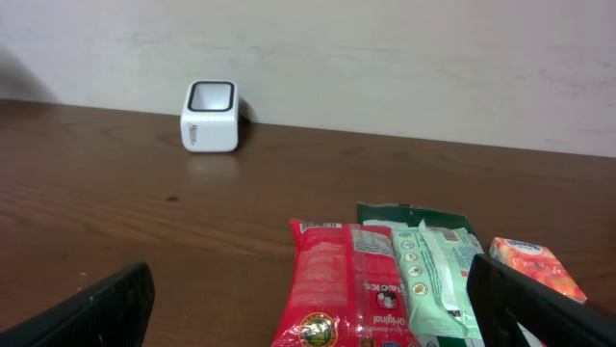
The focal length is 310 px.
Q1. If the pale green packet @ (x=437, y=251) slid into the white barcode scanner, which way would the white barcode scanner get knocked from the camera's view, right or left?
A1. Left

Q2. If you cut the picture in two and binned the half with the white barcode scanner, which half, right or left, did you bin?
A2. Left

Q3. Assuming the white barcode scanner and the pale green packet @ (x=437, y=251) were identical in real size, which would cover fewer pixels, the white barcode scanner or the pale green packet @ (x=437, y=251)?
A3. The white barcode scanner

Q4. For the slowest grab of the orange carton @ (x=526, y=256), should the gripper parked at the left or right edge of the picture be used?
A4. Left

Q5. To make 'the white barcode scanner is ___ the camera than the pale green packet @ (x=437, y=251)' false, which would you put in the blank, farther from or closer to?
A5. Closer to

